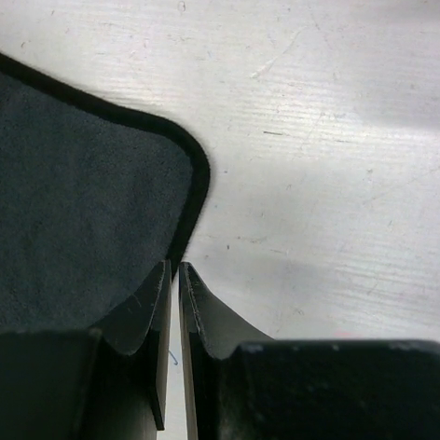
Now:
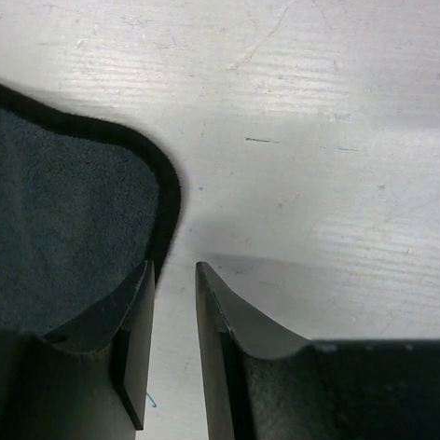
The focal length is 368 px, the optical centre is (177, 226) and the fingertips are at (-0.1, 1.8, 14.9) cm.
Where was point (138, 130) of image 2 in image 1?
[177, 123]
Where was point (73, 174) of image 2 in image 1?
[122, 157]
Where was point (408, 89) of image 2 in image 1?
[389, 96]
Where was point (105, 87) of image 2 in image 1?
[151, 88]
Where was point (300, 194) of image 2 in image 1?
[306, 176]
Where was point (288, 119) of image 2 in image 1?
[297, 117]
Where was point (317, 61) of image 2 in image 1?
[320, 74]
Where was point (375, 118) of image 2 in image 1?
[364, 117]
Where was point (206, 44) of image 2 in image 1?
[234, 57]
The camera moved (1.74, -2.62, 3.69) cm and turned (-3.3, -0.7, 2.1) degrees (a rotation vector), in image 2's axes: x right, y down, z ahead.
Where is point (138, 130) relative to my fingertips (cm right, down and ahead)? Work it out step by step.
Match in image 1: (177, 123)
Lens distortion: small
Without the rotation = (177, 123) rotated by (3.3, 0.7, -2.1) degrees = (177, 100)
Parallax in x = 177 - 138 = 39 px
Pixels from centre = 177 - 177 = 0 px
Depth = (focal length * move right - pixels from centre * move ahead) / parallax = (368 * 1.74 - 0 * 3.69) / 39 = (640.32 - 0) / 39 = 640.32 / 39 = 16.4 cm
Right of the camera = (x - centre x) * depth / focal length = (138 - 177) * 16.4 / 368 = -1.7 cm
Down from the camera = (y - centre y) * depth / focal length = (130 - 226) * 16.4 / 368 = -4.3 cm
Offset = (right, down, depth) - fingertips = (-1.7, -4.3, 16.4) - (-0.1, 1.8, 14.9) = (-1.6, -6.1, 1.5) cm
Between the fingers? no
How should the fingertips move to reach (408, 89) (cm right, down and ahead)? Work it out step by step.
Match in image 1: (389, 96)
Lens distortion: small
Without the rotation = (389, 96) rotated by (3.3, 0.7, -2.1) degrees = (395, 63)
Parallax in y = 63 - 89 = -26 px
Pixels from centre = 63 - 226 = -163 px
Depth = (focal length * move down - pixels from centre * move ahead) / parallax = (368 * (-2.62) - (-163) * 3.69) / (-26) = (-964.16 - (-601.47)) / (-26) = -362.69 / (-26) = 13.9 cm
Right of the camera = (x - centre x) * depth / focal length = (408 - 177) * 13.9 / 368 = 8.7 cm
Down from the camera = (y - centre y) * depth / focal length = (89 - 226) * 13.9 / 368 = -5.2 cm
Offset = (right, down, depth) - fingertips = (8.7, -5.2, 13.9) - (-0.1, 1.8, 14.9) = (8.8, -7.0, -1.0) cm
Between the fingers? no
